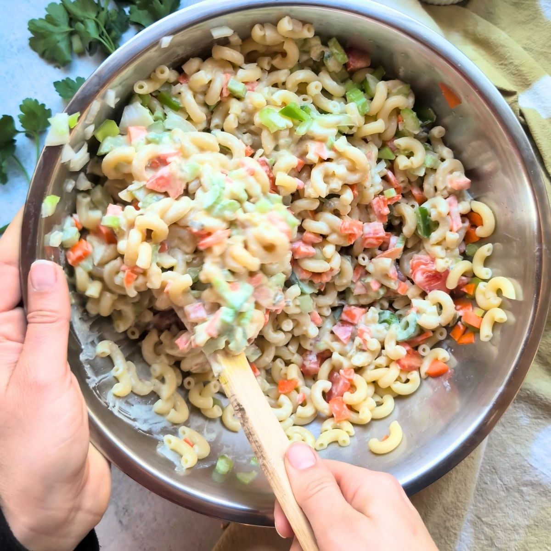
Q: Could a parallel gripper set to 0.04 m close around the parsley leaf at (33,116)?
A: Yes
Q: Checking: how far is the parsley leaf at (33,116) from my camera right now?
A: 0.522 m
